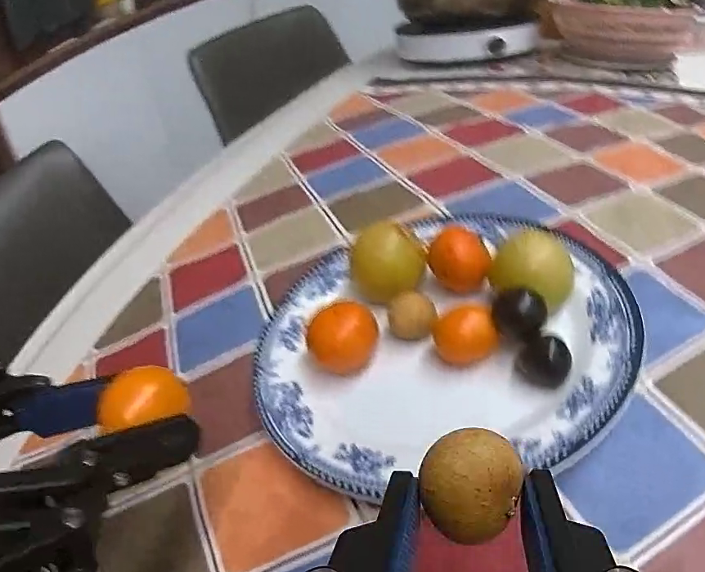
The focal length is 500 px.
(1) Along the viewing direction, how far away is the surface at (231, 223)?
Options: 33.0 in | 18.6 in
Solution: 18.6 in
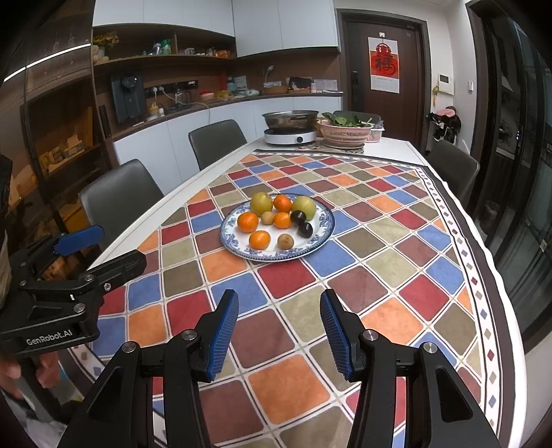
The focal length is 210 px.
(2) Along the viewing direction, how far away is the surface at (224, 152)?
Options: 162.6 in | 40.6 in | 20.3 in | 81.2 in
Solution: 40.6 in
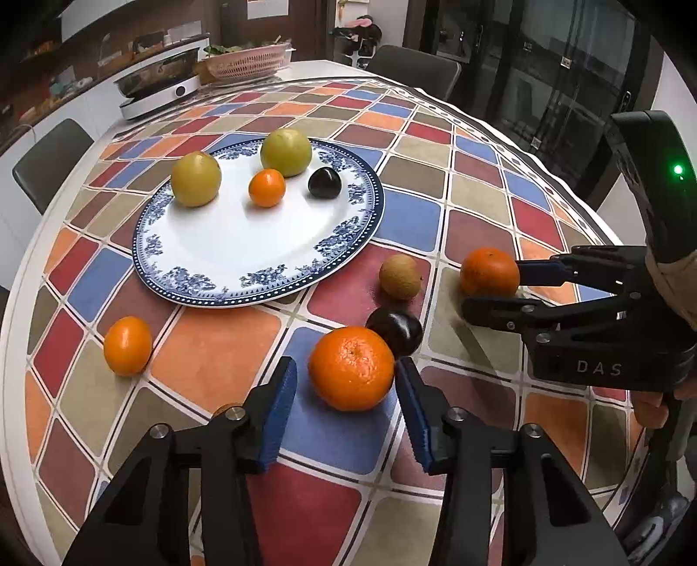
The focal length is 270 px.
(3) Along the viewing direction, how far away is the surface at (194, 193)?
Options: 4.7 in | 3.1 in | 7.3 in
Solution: 7.3 in
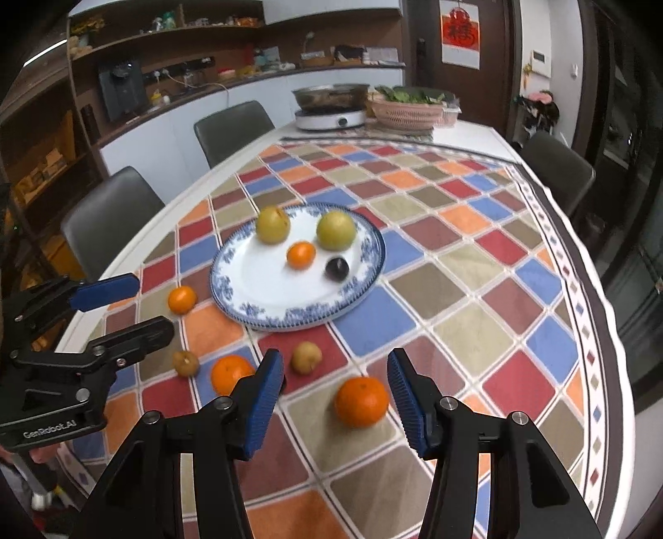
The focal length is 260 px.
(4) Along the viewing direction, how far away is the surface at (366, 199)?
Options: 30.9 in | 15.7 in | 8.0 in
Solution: 15.7 in
